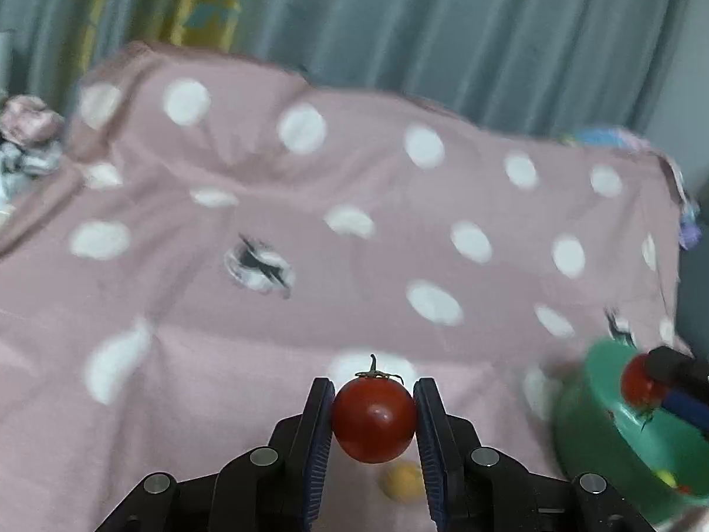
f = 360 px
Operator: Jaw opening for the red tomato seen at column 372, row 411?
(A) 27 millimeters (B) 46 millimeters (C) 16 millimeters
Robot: A
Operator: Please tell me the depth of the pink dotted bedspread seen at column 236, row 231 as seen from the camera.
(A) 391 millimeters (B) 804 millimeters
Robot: A
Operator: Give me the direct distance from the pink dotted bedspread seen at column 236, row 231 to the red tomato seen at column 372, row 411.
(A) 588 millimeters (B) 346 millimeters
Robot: B
